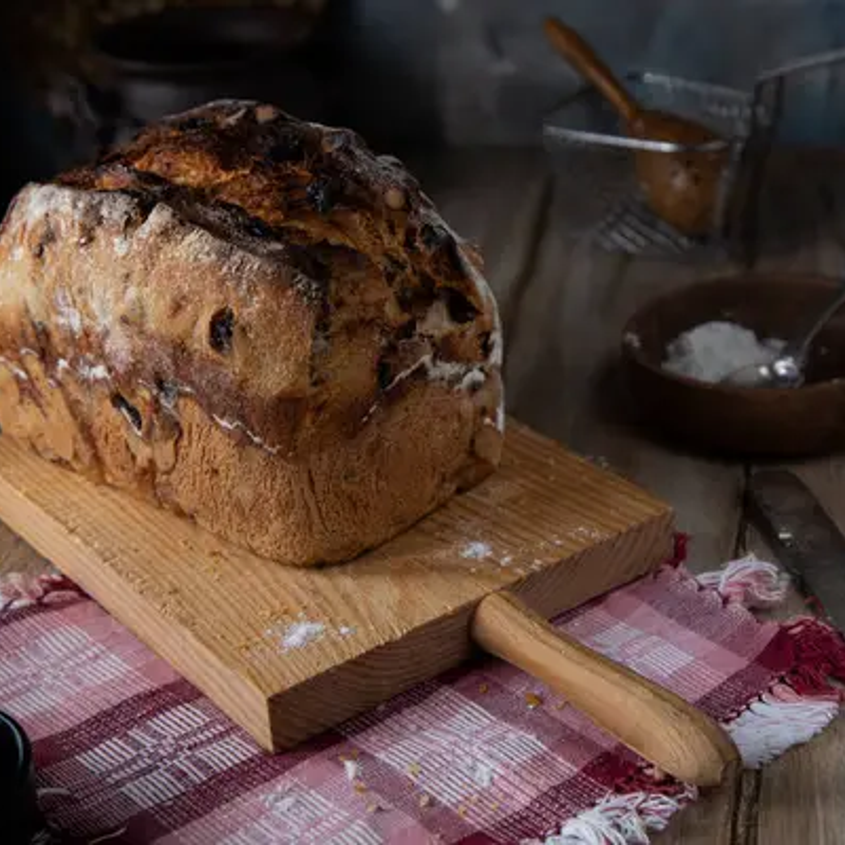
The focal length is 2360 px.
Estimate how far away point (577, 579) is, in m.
0.91
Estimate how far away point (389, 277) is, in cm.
88.6
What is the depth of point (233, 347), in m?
0.87
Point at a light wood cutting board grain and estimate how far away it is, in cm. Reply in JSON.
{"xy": [332, 609], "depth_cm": 86.8}
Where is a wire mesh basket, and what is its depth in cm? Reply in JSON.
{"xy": [712, 106], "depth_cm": 126.5}
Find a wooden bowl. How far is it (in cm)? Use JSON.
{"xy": [774, 415], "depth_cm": 100.0}
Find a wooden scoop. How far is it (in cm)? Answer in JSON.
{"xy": [655, 167], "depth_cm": 122.5}
